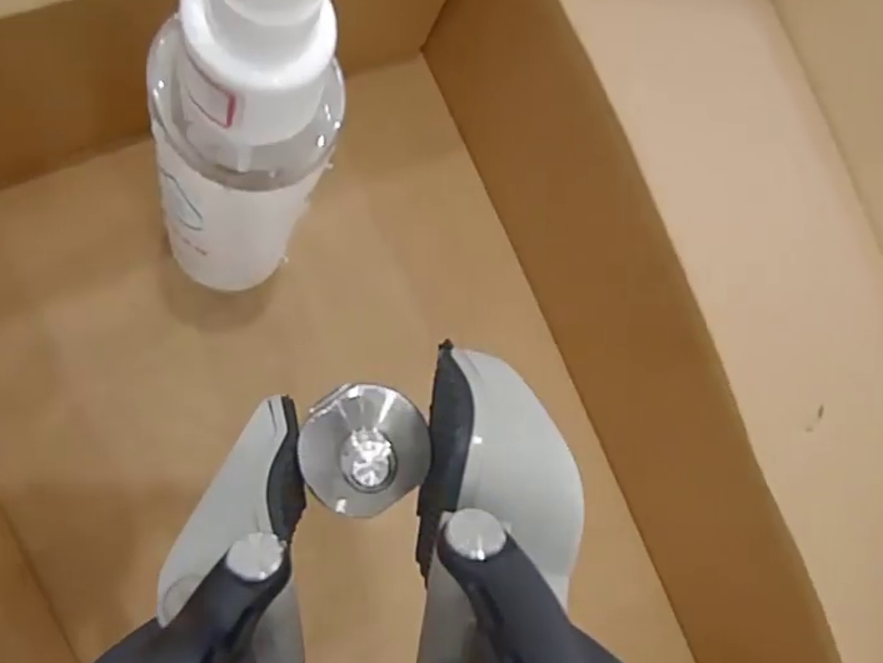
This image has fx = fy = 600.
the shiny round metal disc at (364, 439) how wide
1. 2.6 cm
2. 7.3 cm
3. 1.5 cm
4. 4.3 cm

1

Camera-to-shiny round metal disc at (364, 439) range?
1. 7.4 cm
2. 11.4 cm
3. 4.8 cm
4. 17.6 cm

2

